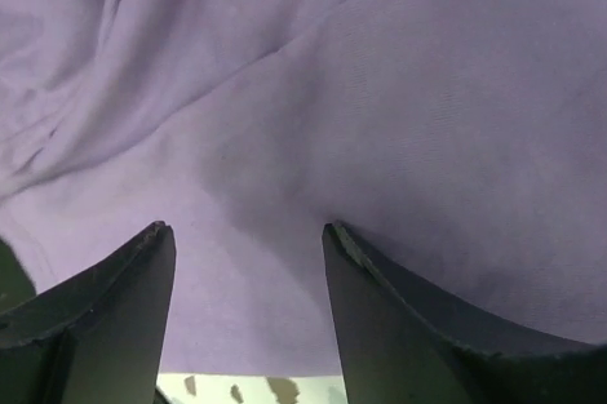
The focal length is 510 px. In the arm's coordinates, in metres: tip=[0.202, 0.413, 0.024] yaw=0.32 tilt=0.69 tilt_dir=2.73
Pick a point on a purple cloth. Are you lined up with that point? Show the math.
Purple cloth: at (247, 49)
Where the gripper would land, going straight down: (278, 206)
Error right in the image ≈ -0.013 m
Error up in the image ≈ 0.049 m
Image right, in the arm's axes = (cos(yaw), sin(yaw)) = (cos(0.32), sin(0.32)) = (0.949, 0.315)
Image up, in the arm's axes = (-sin(yaw), cos(yaw)) = (-0.315, 0.949)
Move = error right × image right + error up × image up = -0.013 × (0.949, 0.315) + 0.049 × (-0.315, 0.949) = (-0.028, 0.042) m
Goal = tip + move = (0.202, 0.413) + (-0.028, 0.042) = (0.174, 0.455) m
Length of the move = √((-0.028)² + 0.042²) = 0.050 m
Lined up (within 0.02 m)? 0.050 ≥ 0.02, so no
